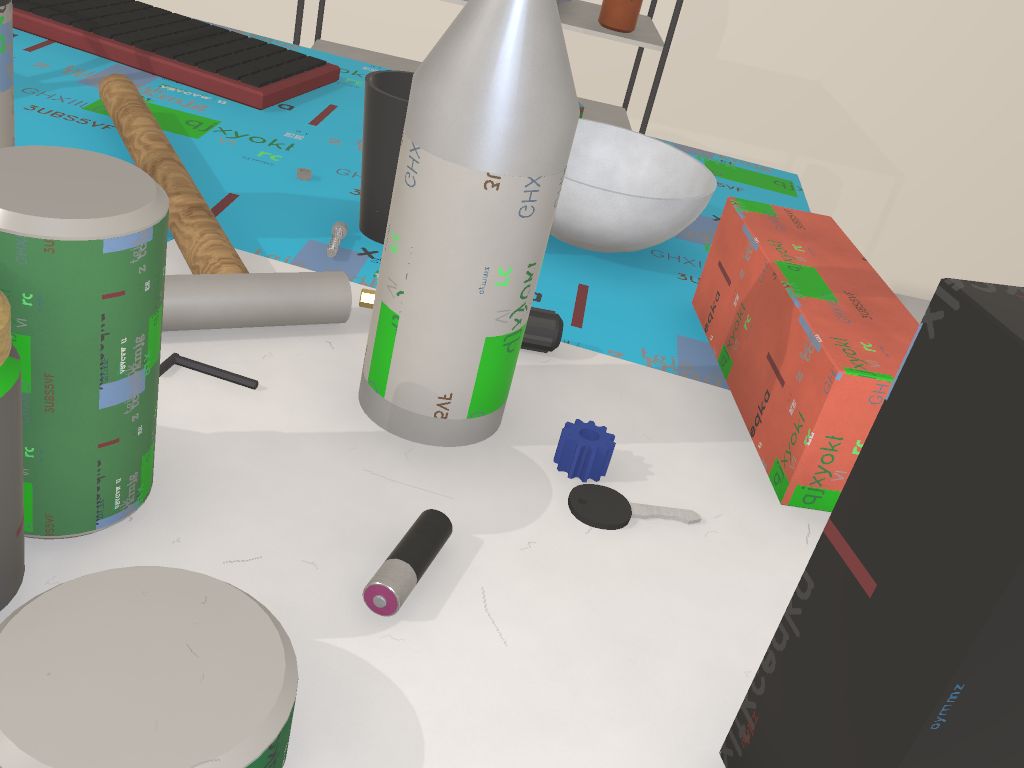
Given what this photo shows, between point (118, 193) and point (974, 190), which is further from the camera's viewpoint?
point (974, 190)

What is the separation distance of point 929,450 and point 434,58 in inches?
9.53

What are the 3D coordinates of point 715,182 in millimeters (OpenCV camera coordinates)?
(137, -136, 710)

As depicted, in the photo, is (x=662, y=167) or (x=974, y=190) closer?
(x=662, y=167)

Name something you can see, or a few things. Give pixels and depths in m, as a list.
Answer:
- bowl [631, 174]: 0.776 m
- key [618, 509]: 0.452 m

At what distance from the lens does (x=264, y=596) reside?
36.6 cm

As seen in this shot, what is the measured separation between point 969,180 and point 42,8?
2745 millimetres

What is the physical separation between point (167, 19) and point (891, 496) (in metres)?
0.817

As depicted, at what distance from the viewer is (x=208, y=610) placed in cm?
30.8

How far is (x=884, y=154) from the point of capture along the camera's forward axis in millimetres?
2962

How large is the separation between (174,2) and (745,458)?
2670 mm

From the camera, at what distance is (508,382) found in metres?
0.475

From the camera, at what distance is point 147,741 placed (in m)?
0.265

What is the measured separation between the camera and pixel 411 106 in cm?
41.4

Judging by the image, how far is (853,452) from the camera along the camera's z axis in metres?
0.475

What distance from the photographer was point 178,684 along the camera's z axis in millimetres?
282

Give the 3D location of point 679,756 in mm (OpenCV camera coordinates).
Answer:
(55, 122, 346)

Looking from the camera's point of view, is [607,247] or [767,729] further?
[607,247]
